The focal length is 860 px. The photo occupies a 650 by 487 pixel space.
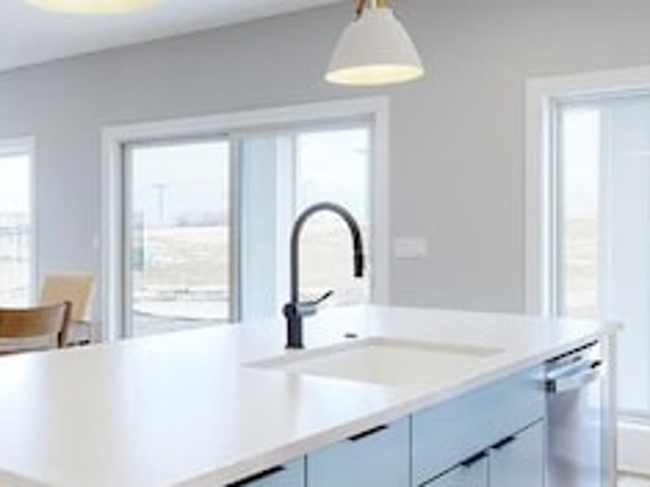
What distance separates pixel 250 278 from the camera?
5826mm

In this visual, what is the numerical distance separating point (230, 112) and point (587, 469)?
3.60m

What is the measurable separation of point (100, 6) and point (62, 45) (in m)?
4.27

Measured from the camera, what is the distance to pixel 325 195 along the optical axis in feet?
18.5

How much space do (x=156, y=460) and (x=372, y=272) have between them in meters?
4.07

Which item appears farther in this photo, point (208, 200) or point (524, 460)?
point (208, 200)

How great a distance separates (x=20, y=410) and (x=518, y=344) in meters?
1.53

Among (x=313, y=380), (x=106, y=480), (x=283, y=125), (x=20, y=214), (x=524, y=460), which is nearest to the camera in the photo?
(x=106, y=480)

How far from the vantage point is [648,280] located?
4.76 metres

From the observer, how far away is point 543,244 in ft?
15.7

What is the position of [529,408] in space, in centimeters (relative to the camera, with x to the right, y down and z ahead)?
(52, 43, 242)

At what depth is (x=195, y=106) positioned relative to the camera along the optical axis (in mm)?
5901

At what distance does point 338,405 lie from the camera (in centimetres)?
165

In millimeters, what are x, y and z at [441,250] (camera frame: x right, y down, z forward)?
(609, 36, 5007)

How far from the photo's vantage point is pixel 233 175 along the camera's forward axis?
5.81m

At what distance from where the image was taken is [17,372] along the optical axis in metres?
1.95

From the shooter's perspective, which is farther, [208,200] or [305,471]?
[208,200]

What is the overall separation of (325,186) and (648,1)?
2.05m

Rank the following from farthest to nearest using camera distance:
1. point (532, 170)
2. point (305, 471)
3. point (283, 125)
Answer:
point (283, 125)
point (532, 170)
point (305, 471)

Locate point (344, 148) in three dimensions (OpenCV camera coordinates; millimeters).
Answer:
(90, -600, 5485)

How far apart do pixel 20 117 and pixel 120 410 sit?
5874mm

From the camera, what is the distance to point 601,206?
4.82m

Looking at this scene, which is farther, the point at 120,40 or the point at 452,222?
the point at 120,40
